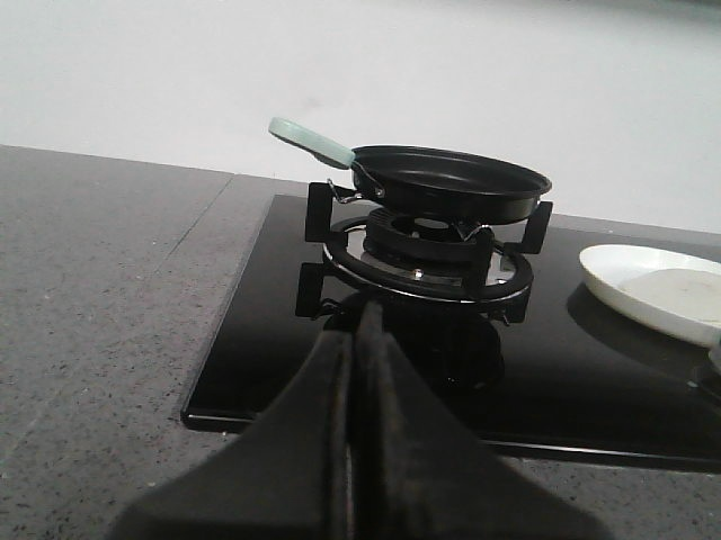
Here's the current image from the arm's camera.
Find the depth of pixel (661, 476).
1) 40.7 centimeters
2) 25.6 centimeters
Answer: 2)
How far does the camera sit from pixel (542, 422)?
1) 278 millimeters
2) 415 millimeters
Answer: 1)
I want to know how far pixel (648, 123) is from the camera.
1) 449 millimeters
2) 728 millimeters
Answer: 2)
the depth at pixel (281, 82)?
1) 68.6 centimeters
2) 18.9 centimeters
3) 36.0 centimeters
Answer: 1)
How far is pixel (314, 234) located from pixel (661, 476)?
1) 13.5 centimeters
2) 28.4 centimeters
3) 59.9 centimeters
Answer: 2)
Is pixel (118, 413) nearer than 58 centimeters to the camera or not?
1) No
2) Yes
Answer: 2)
